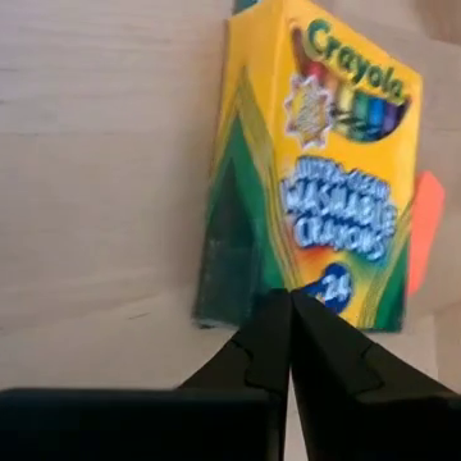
* **fingertips to the orange eraser at (x=429, y=192):** 120 millimetres
* **delta to the green-and-yellow crayon box at (x=313, y=173) (gripper frame):** right 10 millimetres, up 30 millimetres, forward 28 millimetres
